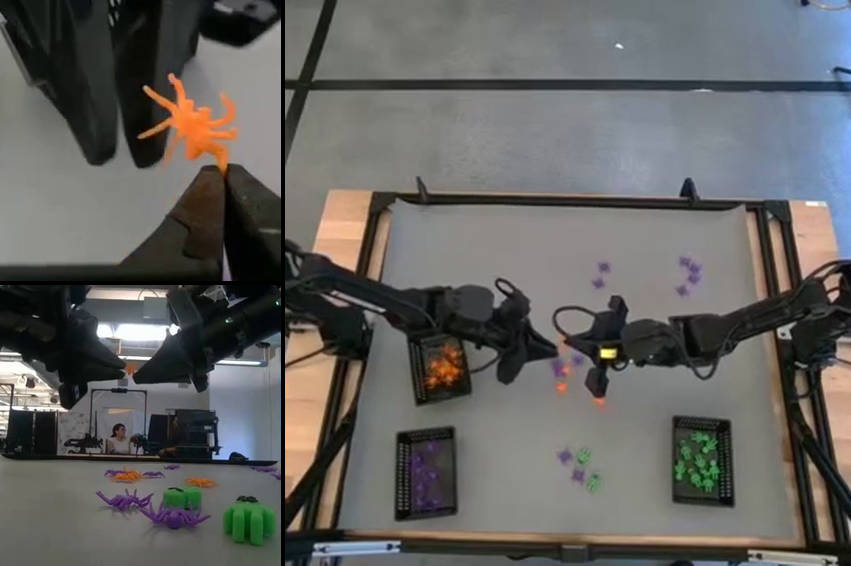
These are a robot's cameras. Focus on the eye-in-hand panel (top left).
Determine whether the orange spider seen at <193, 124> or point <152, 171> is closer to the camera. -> orange spider seen at <193, 124>
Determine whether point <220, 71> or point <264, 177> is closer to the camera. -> point <264, 177>
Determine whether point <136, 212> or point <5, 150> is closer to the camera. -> point <136, 212>
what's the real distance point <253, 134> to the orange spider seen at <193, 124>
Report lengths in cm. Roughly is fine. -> 18
